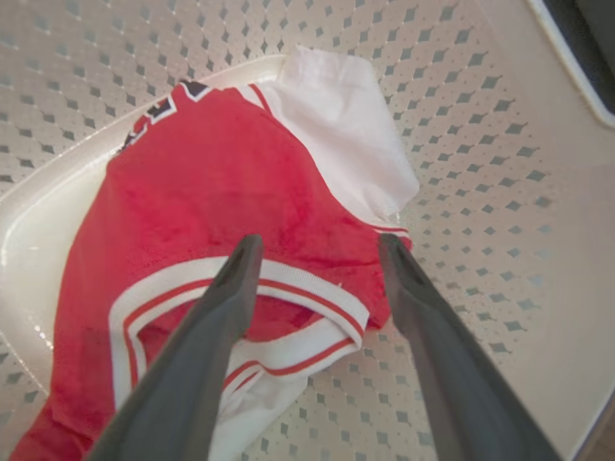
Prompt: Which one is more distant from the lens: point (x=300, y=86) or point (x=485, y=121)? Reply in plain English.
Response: Point (x=300, y=86).

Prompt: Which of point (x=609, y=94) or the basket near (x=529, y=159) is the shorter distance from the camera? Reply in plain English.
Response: The basket near (x=529, y=159) is the nearer one.

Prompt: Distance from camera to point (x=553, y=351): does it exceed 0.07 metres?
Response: yes

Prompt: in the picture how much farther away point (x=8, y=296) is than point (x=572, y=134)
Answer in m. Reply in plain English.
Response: Just about 0.071 metres.

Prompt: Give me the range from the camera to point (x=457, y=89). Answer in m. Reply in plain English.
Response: Estimated at 0.141 metres.

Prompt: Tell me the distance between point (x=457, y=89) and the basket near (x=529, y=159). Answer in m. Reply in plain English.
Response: Roughly 0.046 metres in a straight line.

